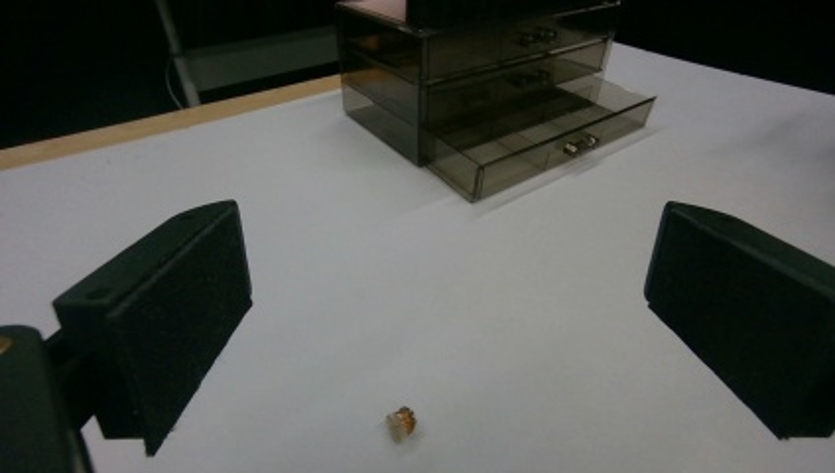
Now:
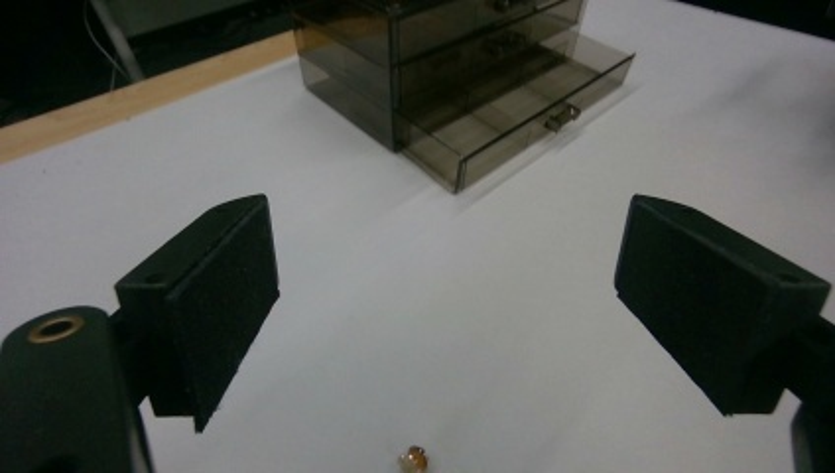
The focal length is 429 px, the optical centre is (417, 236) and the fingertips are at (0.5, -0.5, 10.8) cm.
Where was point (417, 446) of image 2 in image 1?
[407, 407]
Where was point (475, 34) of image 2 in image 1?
[500, 65]
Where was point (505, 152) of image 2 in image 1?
[524, 173]
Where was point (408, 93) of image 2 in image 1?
[437, 116]
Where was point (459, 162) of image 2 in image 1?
[477, 169]
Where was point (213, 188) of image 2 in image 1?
[236, 188]
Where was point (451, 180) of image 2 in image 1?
[470, 190]
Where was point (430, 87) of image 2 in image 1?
[458, 113]
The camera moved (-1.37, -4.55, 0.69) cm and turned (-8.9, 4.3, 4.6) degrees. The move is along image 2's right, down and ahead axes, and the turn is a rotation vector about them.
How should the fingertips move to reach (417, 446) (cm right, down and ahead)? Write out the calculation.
Same point in image 1: (407, 407)
Lens distortion: small
Without the rotation = (407, 407) rotated by (8.9, -4.3, -4.6) degrees = (386, 336)
Shift in y = 336 − 446 = -110 px
Pixels from centre = 336 − 236 = 100 px
Depth = (focal length × move down − pixels from centre × move ahead) ÷ shift = (429 × (-4.55) − 100 × 0.69) ÷ (-110) = (-1951.95 − 69) ÷ (-110) = -2020.95 ÷ (-110) = 18.4 cm
Right of the camera = (x − centre x) × depth ÷ focal length = (417 − 417) × 18.4 ÷ 429 = 0.0 cm
Down from the camera = (y − centre y) × depth ÷ focal length = (446 − 236) × 18.4 ÷ 429 = 9.0 cm
Offset = (right, down, depth) − fingertips = (0.0, 9.0, 18.4) − (0.5, -0.5, 10.8) = (-0.5, 9.5, 7.6) cm
If I closed now, would that point be between the fingertips? no
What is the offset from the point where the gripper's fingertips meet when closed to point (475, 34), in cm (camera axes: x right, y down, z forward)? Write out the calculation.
Same point in image 1: (500, 65)
Lens distortion: small
Without the rotation = (500, 65) rotated by (8.9, -4.3, -4.6) degrees = (455, -21)
Shift in y = -21 − 34 = -55 px
Pixels from centre = -21 − 236 = -257 px
Depth = (focal length × move down − pixels from centre × move ahead) ÷ shift = (429 × (-4.55) − (-257) × 0.69) ÷ (-55) = (-1951.95 − (-177.33)) ÷ (-55) = -1774.62 ÷ (-55) = 32.3 cm
Right of the camera = (x − centre x) × depth ÷ focal length = (475 − 417) × 32.3 ÷ 429 = 4.4 cm
Down from the camera = (y − centre y) × depth ÷ focal length = (34 − 236) × 32.3 ÷ 429 = -15.2 cm
Offset = (right, down, depth) − fingertips = (4.4, -15.2, 32.3) − (0.5, -0.5, 10.8) = (3.9, -14.7, 21.5) cm
If I closed now, would that point be between the fingertips? no
